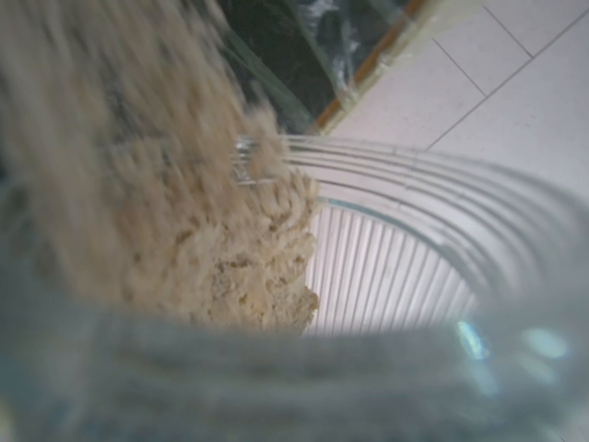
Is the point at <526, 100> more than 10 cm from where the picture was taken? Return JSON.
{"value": true}
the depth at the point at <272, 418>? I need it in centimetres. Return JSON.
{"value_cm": 7.5}
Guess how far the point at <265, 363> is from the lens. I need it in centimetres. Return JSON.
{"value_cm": 9.2}
